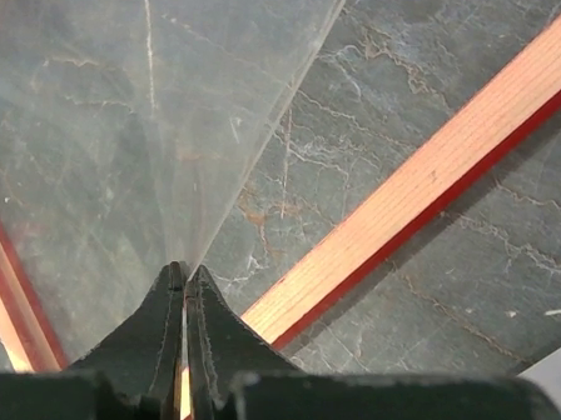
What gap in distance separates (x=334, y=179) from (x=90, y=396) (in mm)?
195

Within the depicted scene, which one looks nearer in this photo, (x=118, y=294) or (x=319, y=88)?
(x=319, y=88)

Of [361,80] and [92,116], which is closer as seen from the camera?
[361,80]

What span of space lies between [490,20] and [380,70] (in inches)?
1.55

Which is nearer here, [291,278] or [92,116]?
[291,278]

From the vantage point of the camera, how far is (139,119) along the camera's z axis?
0.28 meters

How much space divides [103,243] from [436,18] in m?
0.19

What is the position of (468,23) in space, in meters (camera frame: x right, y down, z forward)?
(0.065, -0.066, 0.203)

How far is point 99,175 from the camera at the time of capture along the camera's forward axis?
0.945 ft

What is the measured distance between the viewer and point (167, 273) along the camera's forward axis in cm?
13.0

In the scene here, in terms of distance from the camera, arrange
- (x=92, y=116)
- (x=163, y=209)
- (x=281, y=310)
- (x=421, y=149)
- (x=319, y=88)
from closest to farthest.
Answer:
(x=421, y=149), (x=281, y=310), (x=319, y=88), (x=163, y=209), (x=92, y=116)

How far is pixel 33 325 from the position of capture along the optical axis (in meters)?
0.30

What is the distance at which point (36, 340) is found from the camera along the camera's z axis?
0.29 m

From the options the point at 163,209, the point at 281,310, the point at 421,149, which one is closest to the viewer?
the point at 421,149

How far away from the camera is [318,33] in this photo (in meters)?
0.23

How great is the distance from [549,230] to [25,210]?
27.6cm

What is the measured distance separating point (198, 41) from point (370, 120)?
0.318 feet

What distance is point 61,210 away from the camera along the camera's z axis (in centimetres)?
30.1

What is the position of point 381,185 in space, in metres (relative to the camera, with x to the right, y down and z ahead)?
(0.034, -0.008, 0.194)

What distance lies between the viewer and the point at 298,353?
226 millimetres

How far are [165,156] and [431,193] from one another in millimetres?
133

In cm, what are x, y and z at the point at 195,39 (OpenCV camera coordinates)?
(-4.1, -8.3, 26.0)

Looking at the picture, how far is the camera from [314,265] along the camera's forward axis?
0.20 m
